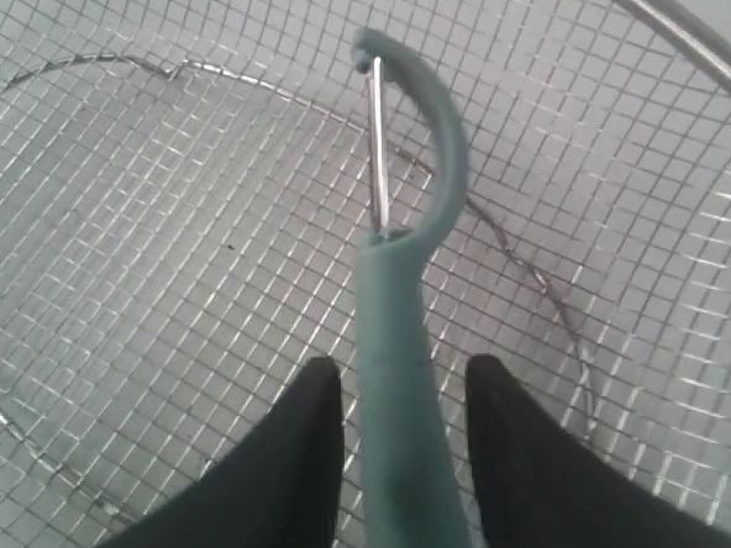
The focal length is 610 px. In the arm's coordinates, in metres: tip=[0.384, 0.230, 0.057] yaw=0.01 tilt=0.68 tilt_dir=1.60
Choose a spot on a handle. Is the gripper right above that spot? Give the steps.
Handle: pixel (415, 521)
Going straight down, the gripper lands at: (391, 403)
Gap right in the picture ≈ 0.004 m
Gap up in the picture ≈ -0.018 m
Picture right, in the arm's axes = (cos(yaw), sin(yaw)) = (cos(0.01), sin(0.01)) = (1.000, 0.010)
Picture up, in the arm's axes = (-sin(yaw), cos(yaw)) = (-0.010, 1.000)
Move = gap right · picture right + gap up · picture up = 0.004 · (1.000, 0.010) + (-0.018) · (-0.010, 1.000) = (0.004, -0.018) m
Target = tip + move = (0.384, 0.230) + (0.004, -0.018) = (0.388, 0.212) m
Distance to move = √(0.004² + (-0.018)²) = 0.018 m
Lined up (within 0.02 m)? 0.018 < 0.02, so yes
